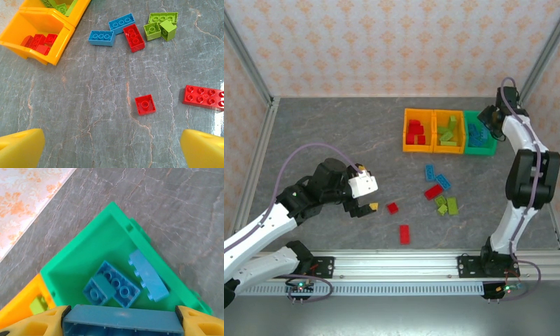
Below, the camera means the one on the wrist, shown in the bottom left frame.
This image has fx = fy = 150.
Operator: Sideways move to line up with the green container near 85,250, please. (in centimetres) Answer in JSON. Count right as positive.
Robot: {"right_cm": -4.5}
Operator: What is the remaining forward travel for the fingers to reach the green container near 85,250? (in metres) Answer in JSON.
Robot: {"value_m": 0.092}
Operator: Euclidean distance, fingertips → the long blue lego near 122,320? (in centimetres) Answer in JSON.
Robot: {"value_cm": 1.9}
